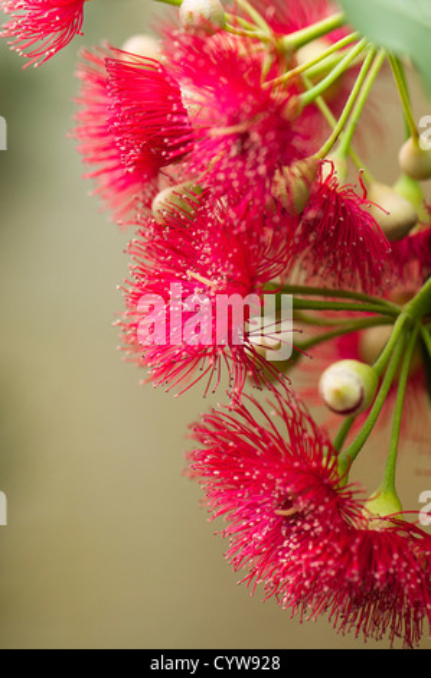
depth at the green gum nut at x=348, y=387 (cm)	22.0
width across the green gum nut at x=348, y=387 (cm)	1.0
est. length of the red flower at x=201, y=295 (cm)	3.6
